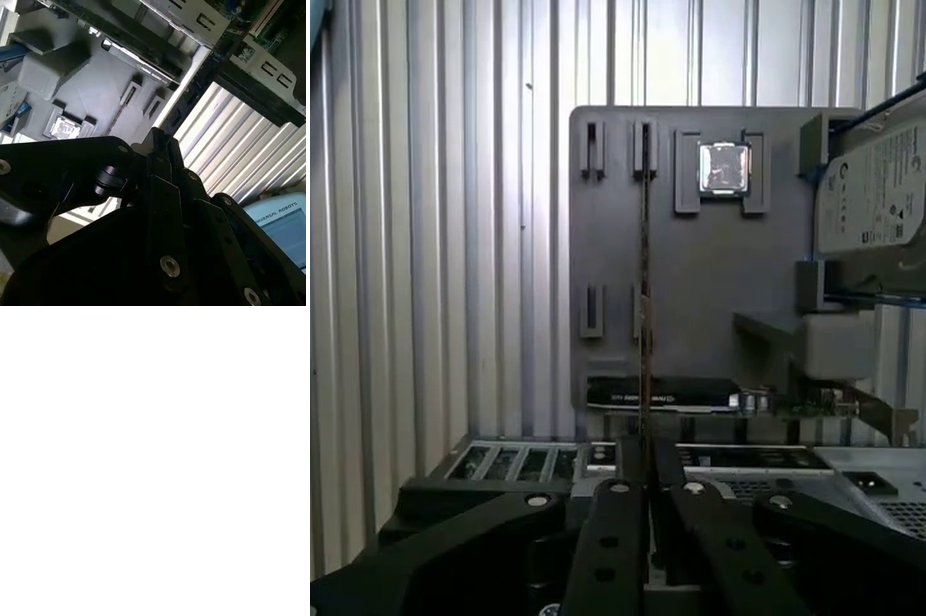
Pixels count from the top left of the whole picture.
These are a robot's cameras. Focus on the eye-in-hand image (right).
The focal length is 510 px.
[INFO] point <316, 341> camera range: 36 cm
[INFO] the hard drive at <897, 193> z distance from camera: 26 cm
[INFO] sensor-to-evenly lit grey tray at <711, 295> distance: 36 cm
[INFO] point <567, 141> z-depth: 35 cm
